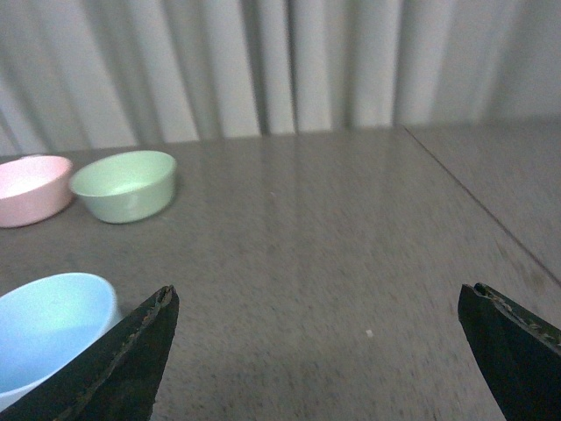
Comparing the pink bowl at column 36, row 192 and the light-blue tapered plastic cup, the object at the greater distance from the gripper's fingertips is the pink bowl.
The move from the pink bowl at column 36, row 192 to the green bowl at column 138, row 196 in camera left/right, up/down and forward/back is 119mm right, 6mm down and 10mm back.
